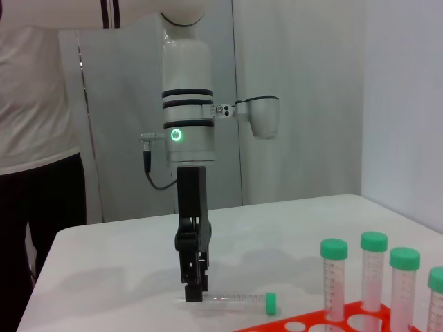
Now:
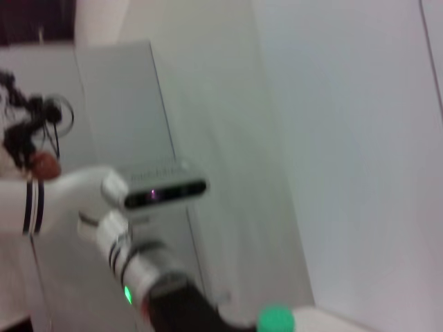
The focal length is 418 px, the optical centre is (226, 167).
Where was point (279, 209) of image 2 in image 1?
[338, 102]
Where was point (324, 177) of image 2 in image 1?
[405, 64]
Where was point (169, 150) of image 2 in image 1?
[229, 29]
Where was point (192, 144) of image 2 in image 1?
[255, 24]
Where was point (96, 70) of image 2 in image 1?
out of view
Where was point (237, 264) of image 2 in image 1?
[279, 154]
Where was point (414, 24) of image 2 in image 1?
out of view
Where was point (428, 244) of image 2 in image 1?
out of view
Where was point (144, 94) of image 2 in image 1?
out of view
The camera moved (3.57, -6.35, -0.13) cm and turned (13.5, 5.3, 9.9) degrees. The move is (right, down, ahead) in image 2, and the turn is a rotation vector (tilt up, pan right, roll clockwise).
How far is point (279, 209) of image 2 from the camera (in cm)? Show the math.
Match in image 1: (338, 102)
Lens distortion: small
Without the rotation = (338, 102) rotated by (-13.5, -5.3, -9.9) degrees = (292, 187)
Shift in y = 187 - 209 = -22 px
Pixels from centre = 187 - 167 = 20 px
Depth = (focal length * move down - pixels from centre * move ahead) / shift = (418 * (-6.35) - 20 * (-0.13)) / (-22) = (-2654.3 - (-2.6)) / (-22) = -2651.7 / (-22) = 120.5 cm
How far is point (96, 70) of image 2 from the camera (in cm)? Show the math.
Match in image 1: out of view, so can't triangulate
Depth by eye ~ 207.2 cm
